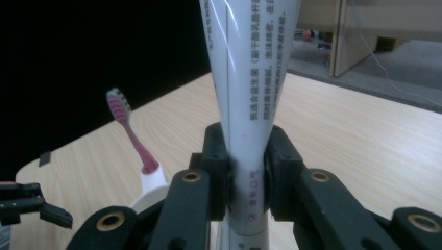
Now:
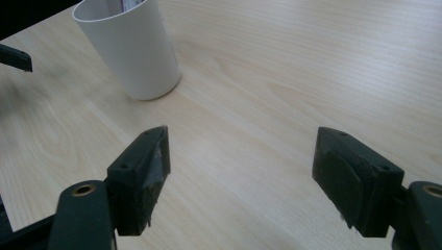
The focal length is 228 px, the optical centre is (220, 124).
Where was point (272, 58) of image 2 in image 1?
out of view
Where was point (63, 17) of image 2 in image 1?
[116, 128]
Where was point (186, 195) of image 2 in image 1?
out of view
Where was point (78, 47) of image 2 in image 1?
[123, 176]
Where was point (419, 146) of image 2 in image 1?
out of view
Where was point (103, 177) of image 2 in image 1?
out of view
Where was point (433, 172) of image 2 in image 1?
out of view
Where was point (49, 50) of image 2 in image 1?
[96, 173]
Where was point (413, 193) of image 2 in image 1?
on the gripper
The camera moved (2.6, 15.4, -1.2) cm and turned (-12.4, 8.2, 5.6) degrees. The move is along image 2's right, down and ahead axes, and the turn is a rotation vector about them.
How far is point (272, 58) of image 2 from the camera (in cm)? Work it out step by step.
Same point in image 1: out of view, so can't triangulate
Estimated depth: about 26.9 cm
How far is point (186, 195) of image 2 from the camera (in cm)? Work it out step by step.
Same point in image 1: out of view, so can't triangulate
Estimated depth: about 18.2 cm
